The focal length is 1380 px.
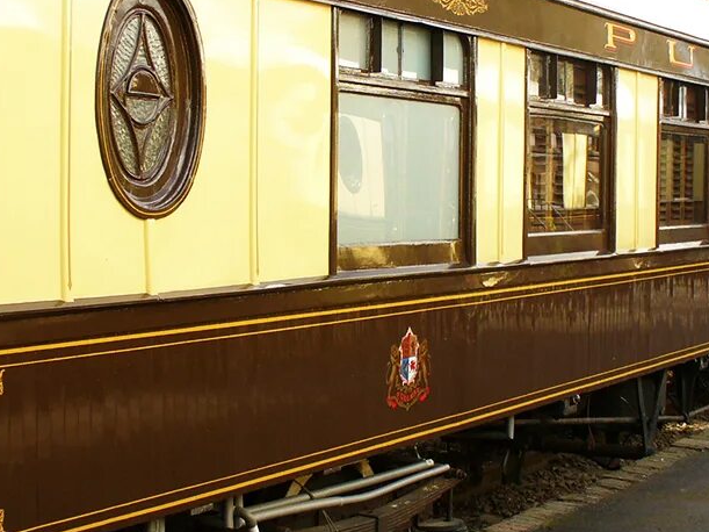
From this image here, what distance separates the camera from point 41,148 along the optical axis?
4004 millimetres

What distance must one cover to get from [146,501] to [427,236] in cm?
211

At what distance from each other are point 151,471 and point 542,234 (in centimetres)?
324

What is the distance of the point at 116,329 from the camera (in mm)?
4291

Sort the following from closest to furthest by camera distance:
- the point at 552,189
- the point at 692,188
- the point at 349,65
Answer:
the point at 349,65
the point at 552,189
the point at 692,188

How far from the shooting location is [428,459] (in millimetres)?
6675

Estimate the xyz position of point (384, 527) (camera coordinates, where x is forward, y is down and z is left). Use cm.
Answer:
(610, 115, -13)

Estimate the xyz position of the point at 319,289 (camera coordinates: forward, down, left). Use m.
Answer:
(5.29, 0.09, 0.13)

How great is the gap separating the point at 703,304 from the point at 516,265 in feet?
10.4

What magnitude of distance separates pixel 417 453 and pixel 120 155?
111 inches

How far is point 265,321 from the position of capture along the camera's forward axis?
499cm

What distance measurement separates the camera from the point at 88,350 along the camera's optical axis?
13.7ft

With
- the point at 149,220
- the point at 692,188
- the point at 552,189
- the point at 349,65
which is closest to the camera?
the point at 149,220

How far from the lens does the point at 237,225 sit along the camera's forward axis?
4837mm

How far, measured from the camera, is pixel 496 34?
6.52 meters

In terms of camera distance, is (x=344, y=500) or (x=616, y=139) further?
(x=616, y=139)

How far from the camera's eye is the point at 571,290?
747cm

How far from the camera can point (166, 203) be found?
176 inches

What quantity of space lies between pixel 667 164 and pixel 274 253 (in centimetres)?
449

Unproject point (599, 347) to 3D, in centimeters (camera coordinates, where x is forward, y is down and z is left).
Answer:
(791, 47, -140)

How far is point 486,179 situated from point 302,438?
1.80m

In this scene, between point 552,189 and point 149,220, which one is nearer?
point 149,220
